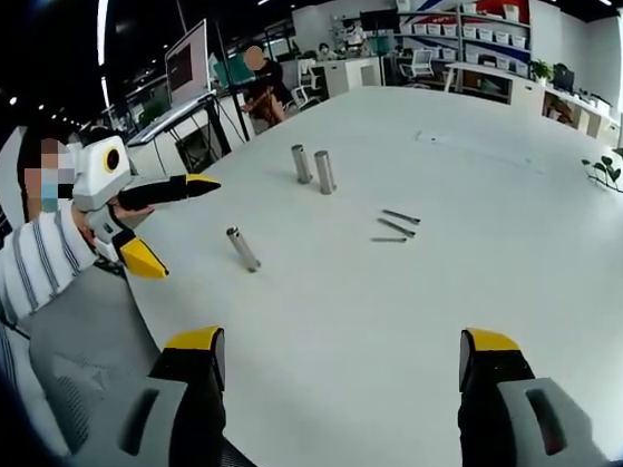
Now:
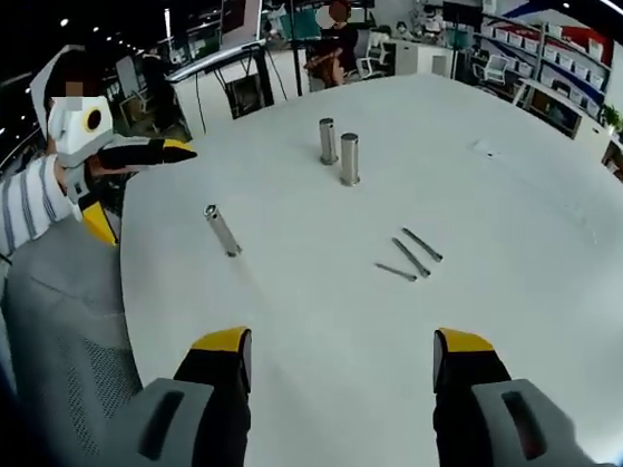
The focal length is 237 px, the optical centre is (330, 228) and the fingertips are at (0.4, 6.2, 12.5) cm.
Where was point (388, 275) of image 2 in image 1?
[381, 245]
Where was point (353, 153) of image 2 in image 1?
[327, 166]
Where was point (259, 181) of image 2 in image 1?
[254, 208]
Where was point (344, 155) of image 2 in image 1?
[320, 170]
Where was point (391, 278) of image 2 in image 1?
[386, 245]
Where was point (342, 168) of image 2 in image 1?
[320, 181]
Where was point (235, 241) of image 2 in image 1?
[254, 257]
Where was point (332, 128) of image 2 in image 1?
[303, 152]
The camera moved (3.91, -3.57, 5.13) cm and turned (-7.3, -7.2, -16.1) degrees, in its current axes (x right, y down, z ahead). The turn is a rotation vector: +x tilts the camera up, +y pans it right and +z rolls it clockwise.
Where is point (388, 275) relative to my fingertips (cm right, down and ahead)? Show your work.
Match in image 1: (381, 245)
Lens distortion: small
With the camera's turn undone = (381, 245) rotated by (7.3, 7.2, 16.1) degrees = (410, 233)
Disparity in y = 233 − 275 = -42 px
Pixels from centre = 233 − 228 = 5 px
Depth = (focal length × move down − pixels from centre × move ahead) ÷ disparity = (237 × (-3.57) − 5 × 5.13) ÷ (-42) = (-846.09 − 25.65) ÷ (-42) = -871.74 ÷ (-42) = 20.8 cm
Right of the camera ≈ 5.2 cm
Down from the camera ≈ 4.3 cm
Offset = (right, down, depth) − fingertips = (5.2, 4.3, 20.8) − (0.4, 6.2, 12.5) = (4.8, -1.9, 8.3) cm
If I closed now, would that point be between the fingertips? no
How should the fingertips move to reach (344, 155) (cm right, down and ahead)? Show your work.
Match in image 1: (320, 170)
Lens distortion: small
With the camera's turn undone = (320, 170) rotated by (7.3, 7.2, 16.1) degrees = (371, 140)
Disparity in x = 371 − 344 = 27 px
Pixels from centre = 371 − 330 = 41 px
Depth = (focal length × move right − pixels from centre × move ahead) ÷ disparity = (237 × 3.91 − 41 × 5.13) ÷ 27 = (926.67 − 210.33) ÷ 27 = 716.34 ÷ 27 = 26.5 cm
Right of the camera ≈ 1.6 cm
Down from the camera ≈ -8.6 cm
Offset = (right, down, depth) − fingertips = (1.6, -8.6, 26.5) − (0.4, 6.2, 12.5) = (1.2, -14.8, 14.0) cm
If I closed now, would that point be between the fingertips? no
